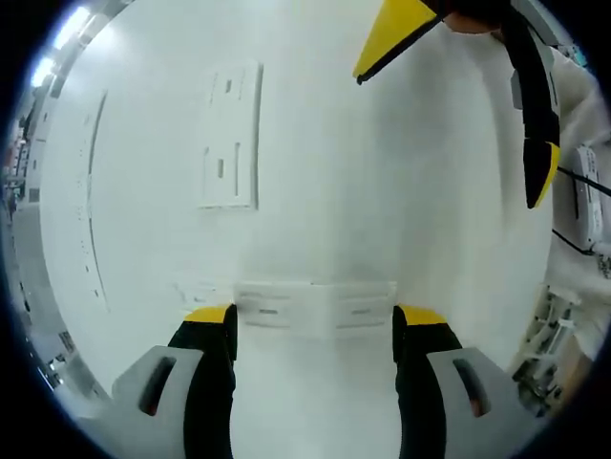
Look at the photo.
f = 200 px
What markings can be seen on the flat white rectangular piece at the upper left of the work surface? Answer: It has several narrow slots in its face.
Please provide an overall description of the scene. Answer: A wide-angle view looks onto a white work surface, with two gripper fingers tipped in yellow entering from the bottom and flat white slotted pieces lying on the surface. Another pair of black and yellow gripper fingers reaches in from the upper right. Assorted equipment and bright lights are visible around the edges.
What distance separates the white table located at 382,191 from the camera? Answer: The camera is 4.6 inches from the white table located at 382,191.
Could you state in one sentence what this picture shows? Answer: The picture shows black, grey and yellow robotic gripper fingers over a white surface on which flat white slotted parts are placed.
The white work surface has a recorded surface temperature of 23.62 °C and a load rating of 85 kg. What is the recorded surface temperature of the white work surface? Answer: The recorded surface temperature is 23.62 °C.
